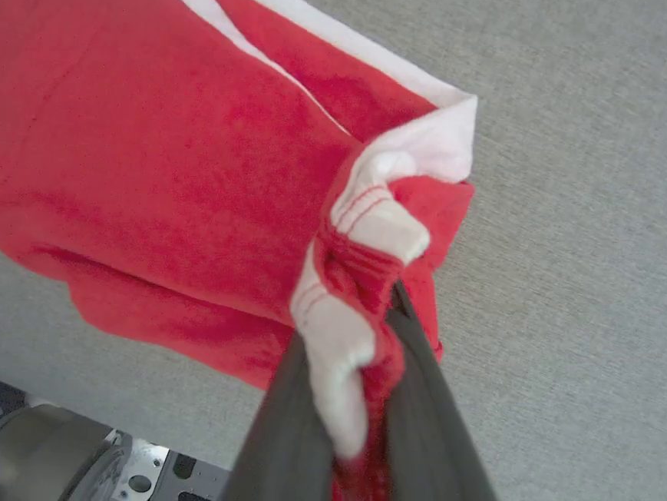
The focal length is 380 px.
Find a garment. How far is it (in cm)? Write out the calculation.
Position in the image: (202, 157)
Endpoints: (121, 334), (306, 5)
Size in the image = √((306 - 121)² + (334 - 5)²) = 377 px
Actual size ≈ 16.9 cm
Distance = focal length × actual size / size in the image = 380 × 16.9 / 377 = 17.0 cm
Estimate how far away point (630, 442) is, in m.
0.19
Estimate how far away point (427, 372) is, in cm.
6.7
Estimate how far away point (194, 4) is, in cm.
15.2
